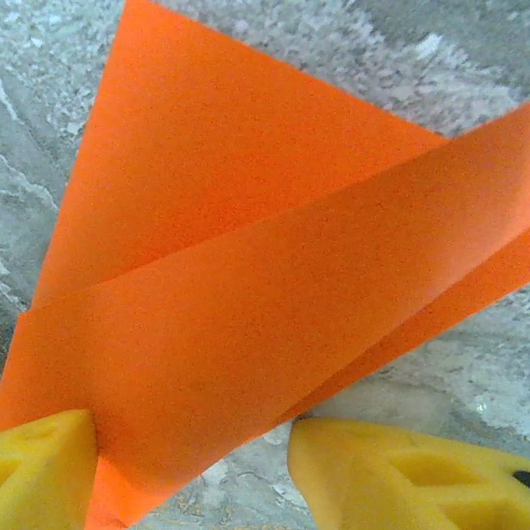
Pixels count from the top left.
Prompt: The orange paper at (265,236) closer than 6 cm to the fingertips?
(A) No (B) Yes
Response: (B)

